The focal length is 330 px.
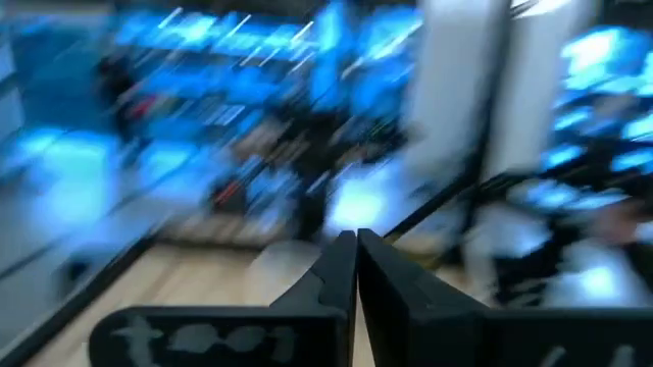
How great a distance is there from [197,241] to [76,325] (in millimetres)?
277

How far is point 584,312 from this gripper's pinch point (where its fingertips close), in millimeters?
76

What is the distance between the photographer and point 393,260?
0.264 ft

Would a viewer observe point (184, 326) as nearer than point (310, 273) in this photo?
Yes

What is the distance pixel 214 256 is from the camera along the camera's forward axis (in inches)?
26.76

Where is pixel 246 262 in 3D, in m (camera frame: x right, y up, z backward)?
(-0.168, -0.152, -0.671)

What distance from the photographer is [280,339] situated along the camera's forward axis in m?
0.035

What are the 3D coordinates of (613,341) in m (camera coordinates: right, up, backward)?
(0.031, -0.017, -0.036)

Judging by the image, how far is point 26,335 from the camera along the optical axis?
42.1cm

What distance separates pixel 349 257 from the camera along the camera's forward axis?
82mm

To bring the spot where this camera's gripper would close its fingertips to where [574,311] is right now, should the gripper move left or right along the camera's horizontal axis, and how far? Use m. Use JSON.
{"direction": "right", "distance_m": 0.017}

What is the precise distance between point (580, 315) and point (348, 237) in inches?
2.62

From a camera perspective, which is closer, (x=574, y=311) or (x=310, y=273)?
(x=574, y=311)

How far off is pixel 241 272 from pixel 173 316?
64.0 cm

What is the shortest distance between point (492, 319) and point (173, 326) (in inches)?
1.35

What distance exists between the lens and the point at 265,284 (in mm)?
606

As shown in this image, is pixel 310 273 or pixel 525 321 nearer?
pixel 525 321

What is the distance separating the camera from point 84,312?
492 millimetres

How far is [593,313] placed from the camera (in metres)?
0.035

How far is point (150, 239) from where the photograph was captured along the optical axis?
71.8 cm

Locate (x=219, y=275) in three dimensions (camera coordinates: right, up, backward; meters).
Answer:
(-0.205, -0.166, -0.618)

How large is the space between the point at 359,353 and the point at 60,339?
0.407 meters

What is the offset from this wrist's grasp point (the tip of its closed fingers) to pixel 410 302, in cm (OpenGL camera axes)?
(0.5, -0.2, 4.9)

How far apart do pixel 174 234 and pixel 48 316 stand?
0.976 feet
